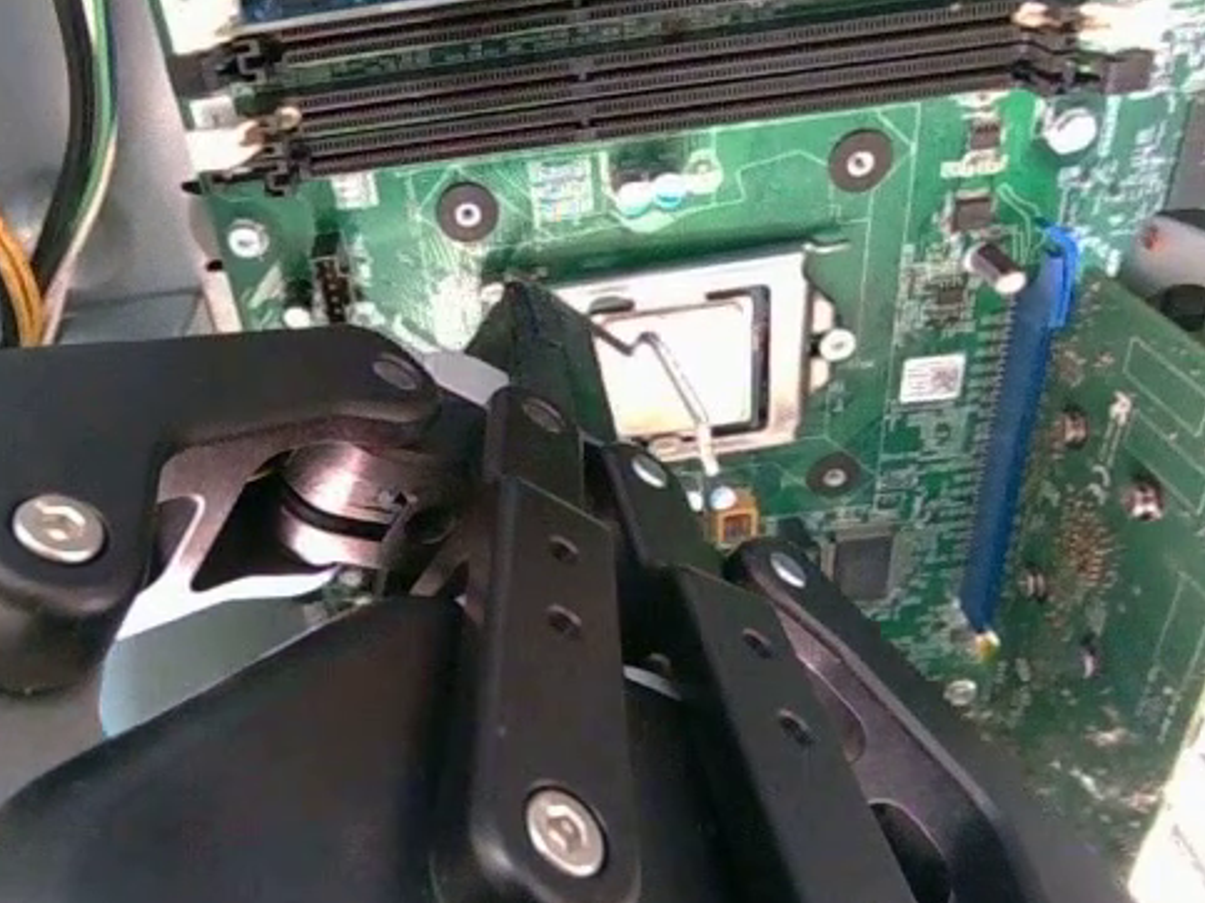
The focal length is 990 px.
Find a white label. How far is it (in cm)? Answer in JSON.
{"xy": [929, 377], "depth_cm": 21.3}
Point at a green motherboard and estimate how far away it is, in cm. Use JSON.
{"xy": [475, 160], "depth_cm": 18.6}
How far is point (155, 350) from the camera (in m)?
0.098
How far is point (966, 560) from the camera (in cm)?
24.1
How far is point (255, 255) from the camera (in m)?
0.194
